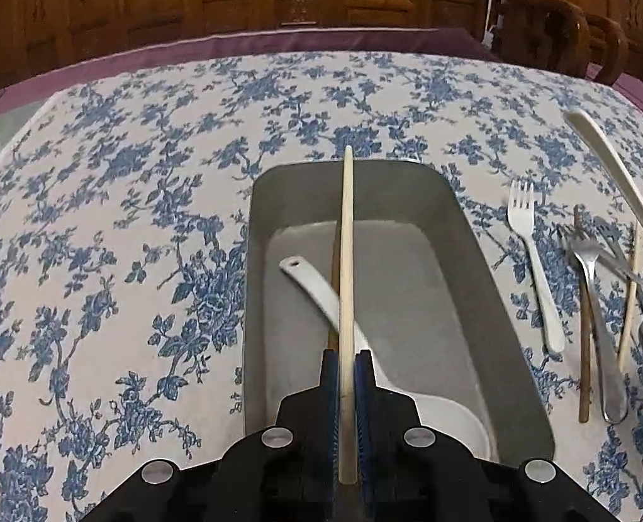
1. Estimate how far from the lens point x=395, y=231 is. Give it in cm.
27.4 cm.
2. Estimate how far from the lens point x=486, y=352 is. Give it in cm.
19.2 cm.
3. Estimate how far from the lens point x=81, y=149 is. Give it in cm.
37.2 cm.
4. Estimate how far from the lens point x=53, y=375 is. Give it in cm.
19.7 cm.
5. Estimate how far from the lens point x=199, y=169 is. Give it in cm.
33.0 cm.
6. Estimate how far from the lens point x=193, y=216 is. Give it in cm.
28.8 cm.
